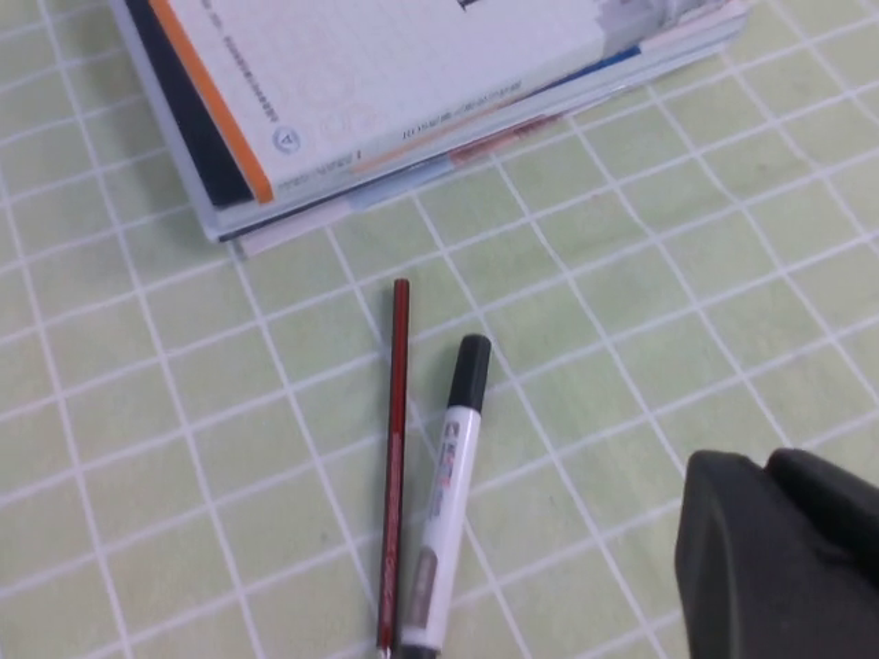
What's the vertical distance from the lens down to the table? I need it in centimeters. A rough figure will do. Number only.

35

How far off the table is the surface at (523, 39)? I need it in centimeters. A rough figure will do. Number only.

6

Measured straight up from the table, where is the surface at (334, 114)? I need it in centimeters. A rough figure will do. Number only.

6

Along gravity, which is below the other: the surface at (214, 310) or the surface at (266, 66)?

surface at (214, 310)

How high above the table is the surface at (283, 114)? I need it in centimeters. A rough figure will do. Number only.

6

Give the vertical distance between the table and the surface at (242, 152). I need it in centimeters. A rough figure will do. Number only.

6

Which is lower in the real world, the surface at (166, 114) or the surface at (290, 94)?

surface at (166, 114)

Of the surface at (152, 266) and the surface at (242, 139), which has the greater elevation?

surface at (242, 139)

